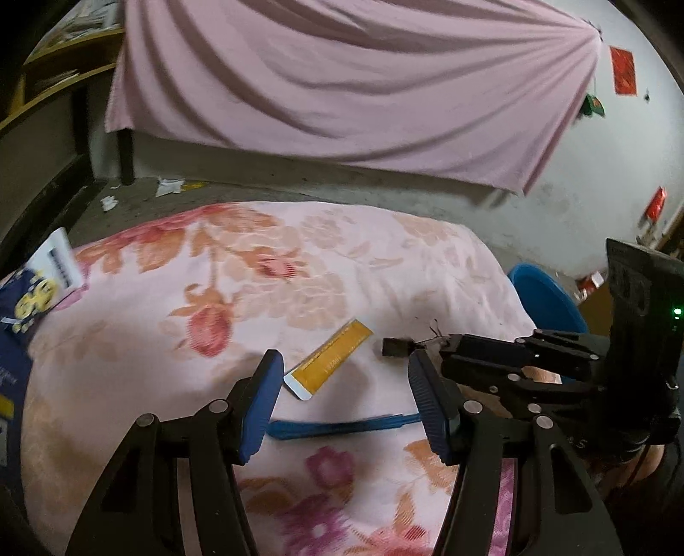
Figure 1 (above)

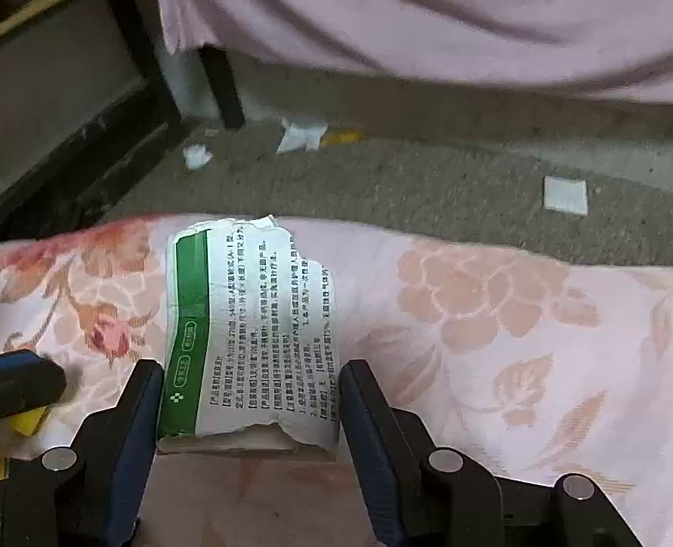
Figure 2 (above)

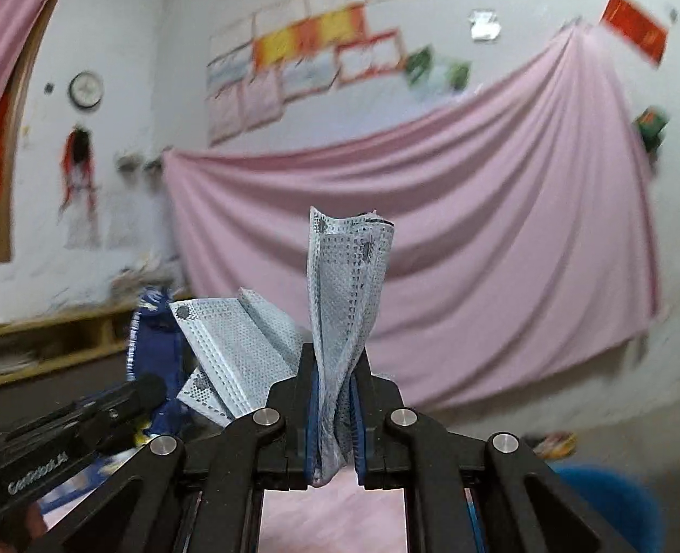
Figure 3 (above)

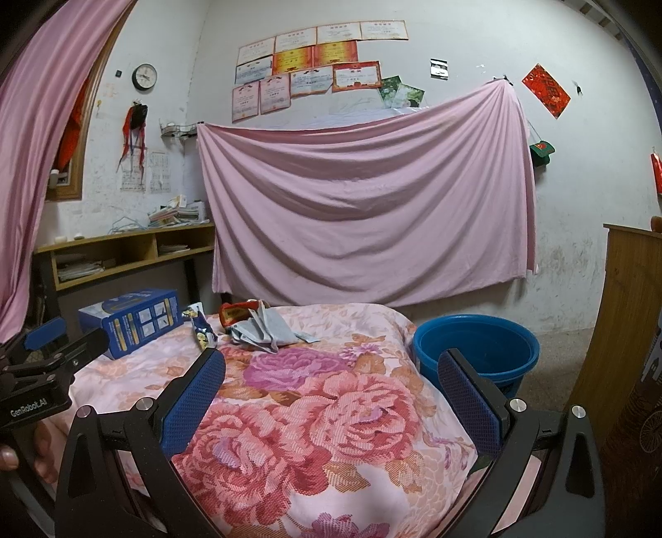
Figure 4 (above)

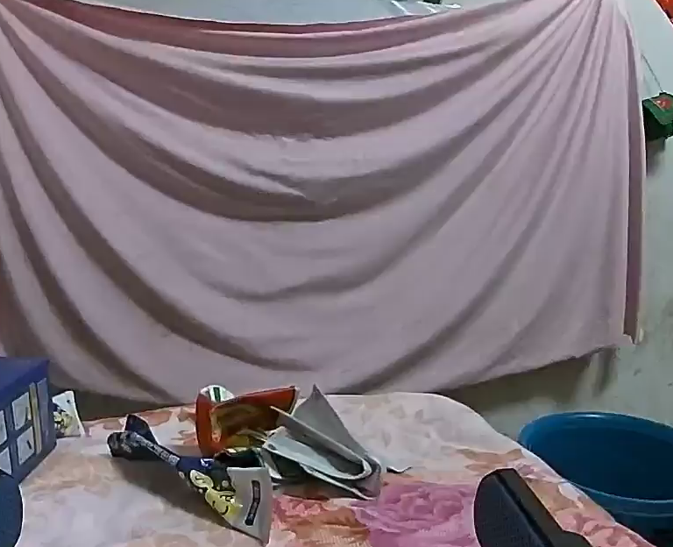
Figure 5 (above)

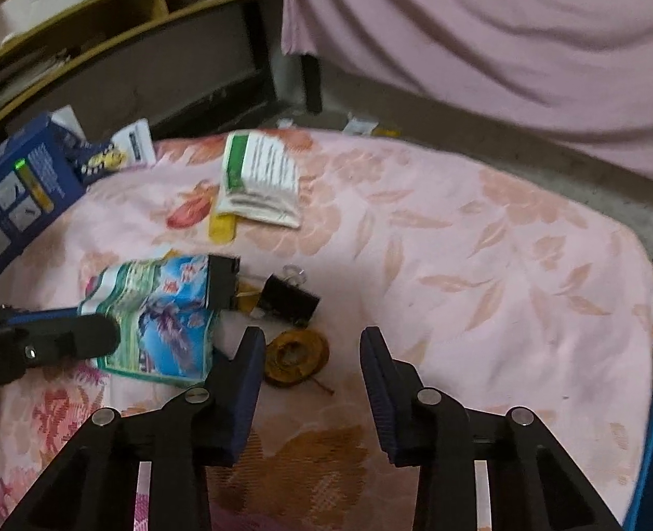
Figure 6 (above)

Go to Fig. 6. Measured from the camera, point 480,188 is 17.4 centimeters away.
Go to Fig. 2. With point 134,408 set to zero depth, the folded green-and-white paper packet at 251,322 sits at 3.8 centimeters.
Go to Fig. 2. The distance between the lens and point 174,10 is 90.4 centimeters.
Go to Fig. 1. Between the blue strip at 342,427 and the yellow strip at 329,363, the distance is 3.8 centimeters.
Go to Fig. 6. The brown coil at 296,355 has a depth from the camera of 12.5 centimeters.
